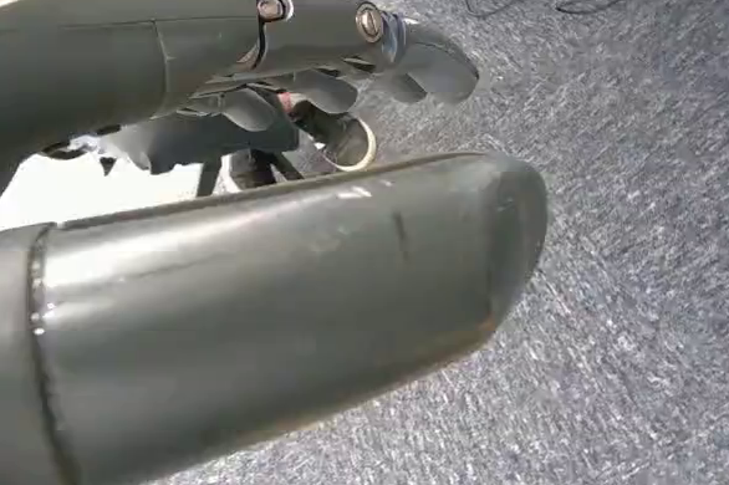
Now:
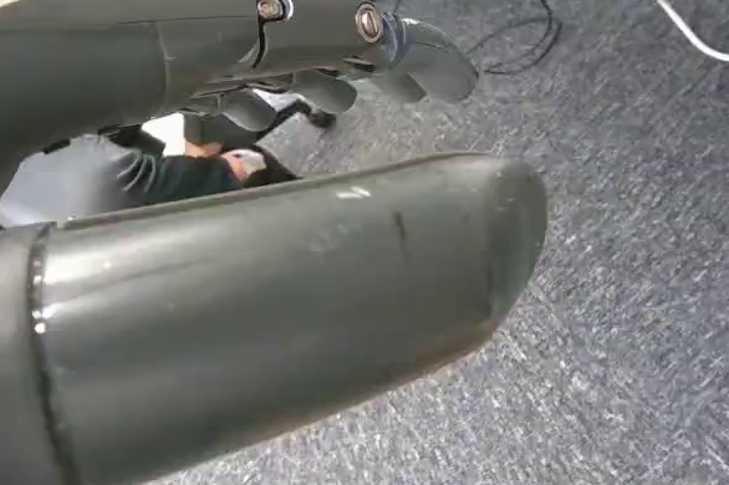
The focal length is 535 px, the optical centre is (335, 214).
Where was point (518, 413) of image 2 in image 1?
[556, 367]
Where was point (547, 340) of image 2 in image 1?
[596, 297]
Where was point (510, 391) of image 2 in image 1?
[550, 344]
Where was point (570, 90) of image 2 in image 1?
[650, 34]
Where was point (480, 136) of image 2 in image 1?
[543, 80]
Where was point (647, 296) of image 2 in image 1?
[712, 261]
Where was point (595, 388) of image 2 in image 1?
[642, 350]
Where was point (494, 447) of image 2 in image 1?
[527, 398]
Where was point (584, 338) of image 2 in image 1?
[635, 298]
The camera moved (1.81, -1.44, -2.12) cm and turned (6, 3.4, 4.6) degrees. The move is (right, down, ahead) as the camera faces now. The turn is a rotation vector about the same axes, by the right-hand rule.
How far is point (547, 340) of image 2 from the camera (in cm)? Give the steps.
Match in image 1: (596, 297)
Lens distortion: small
With the camera's turn undone = (596, 297) rotated by (-6, -3.4, -4.6) degrees = (570, 332)
Disparity in x = 570 - 547 = 23 px
Pixels from centre = 570 - 335 = 235 px
Depth = (focal length × move right - pixels from centre × move ahead) / disparity = (535 × 1.81 - 235 × (-2.12)) / 23 = (968.35 - (-498.2)) / 23 = 1466.55 / 23 = 63.8 cm
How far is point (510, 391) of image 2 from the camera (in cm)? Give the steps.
Match in image 1: (550, 344)
Lens distortion: small
With the camera's turn undone = (550, 344) rotated by (-6, -3.4, -4.6) degrees = (532, 385)
Disparity in x = 532 - 510 = 22 px
Pixels from centre = 532 - 335 = 197 px
Depth = (focal length × move right - pixels from centre × move ahead) / disparity = (535 × 1.81 - 197 × (-2.12)) / 22 = (968.35 - (-417.64)) / 22 = 1385.99 / 22 = 63.0 cm
